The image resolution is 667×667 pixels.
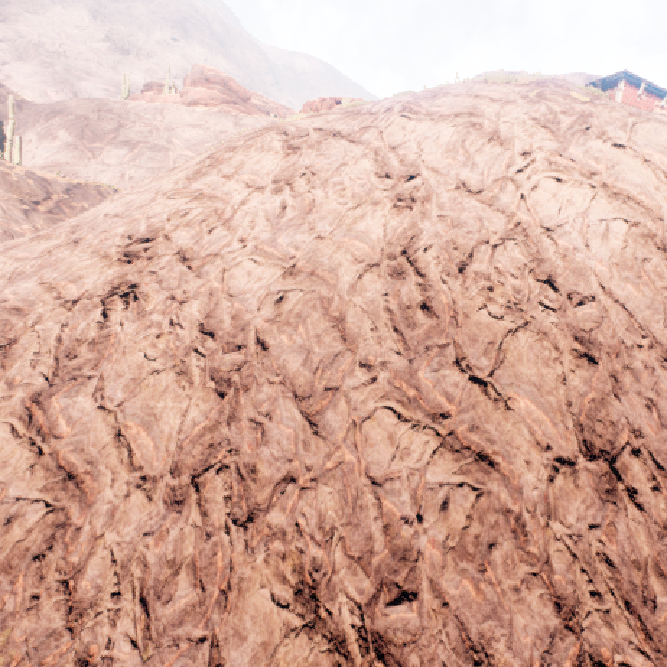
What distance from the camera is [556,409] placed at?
4974 mm

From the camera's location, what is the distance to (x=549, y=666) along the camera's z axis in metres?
3.58

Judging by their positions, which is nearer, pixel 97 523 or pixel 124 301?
pixel 97 523

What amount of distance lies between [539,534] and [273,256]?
16.7 feet

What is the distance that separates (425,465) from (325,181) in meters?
5.50

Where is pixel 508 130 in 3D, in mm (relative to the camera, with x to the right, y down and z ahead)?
(2883, -3303, 7708)

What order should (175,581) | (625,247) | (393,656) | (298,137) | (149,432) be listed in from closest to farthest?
(393,656) → (175,581) → (149,432) → (625,247) → (298,137)

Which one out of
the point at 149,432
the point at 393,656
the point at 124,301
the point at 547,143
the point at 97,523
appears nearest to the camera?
the point at 393,656

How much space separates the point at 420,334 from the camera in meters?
5.71

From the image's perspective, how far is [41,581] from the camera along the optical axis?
4189mm

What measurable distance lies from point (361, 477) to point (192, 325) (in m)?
3.13

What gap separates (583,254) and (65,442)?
22.0 feet

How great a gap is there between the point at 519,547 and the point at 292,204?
20.4 ft

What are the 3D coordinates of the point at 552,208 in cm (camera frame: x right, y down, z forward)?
(310, -175, 656)

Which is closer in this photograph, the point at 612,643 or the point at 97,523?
the point at 612,643

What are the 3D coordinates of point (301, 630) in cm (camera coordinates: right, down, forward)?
(-27, 252, 379)

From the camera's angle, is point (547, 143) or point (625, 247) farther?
point (547, 143)

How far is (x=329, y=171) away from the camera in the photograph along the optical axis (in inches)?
333

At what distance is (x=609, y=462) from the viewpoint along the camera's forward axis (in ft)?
15.1

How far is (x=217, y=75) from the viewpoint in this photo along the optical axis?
179 ft

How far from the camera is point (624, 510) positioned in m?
4.34

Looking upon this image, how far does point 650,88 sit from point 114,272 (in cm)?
2526

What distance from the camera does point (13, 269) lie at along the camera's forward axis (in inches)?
334
